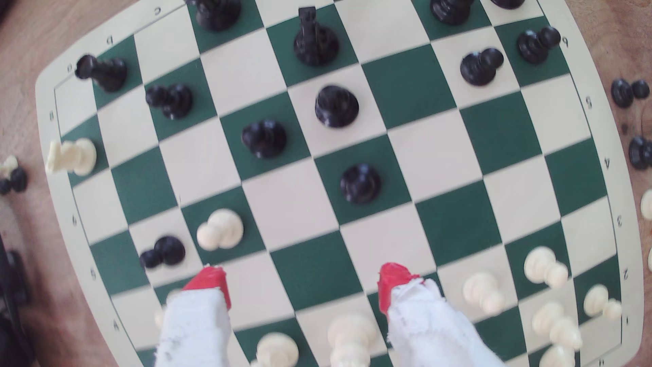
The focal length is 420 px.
the cream square near <327, 139> z-depth ... 19.7 cm
width of the cream square near <327, 139> ... 3.7 cm
